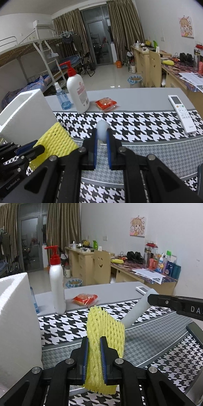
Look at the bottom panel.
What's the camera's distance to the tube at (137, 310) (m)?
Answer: 0.186m
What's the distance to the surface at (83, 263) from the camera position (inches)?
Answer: 69.2in
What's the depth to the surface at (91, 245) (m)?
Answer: 2.619m
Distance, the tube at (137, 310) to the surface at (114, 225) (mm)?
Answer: 2027mm
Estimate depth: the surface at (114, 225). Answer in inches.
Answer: 63.2in
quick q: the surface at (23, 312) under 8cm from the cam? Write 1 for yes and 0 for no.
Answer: 0
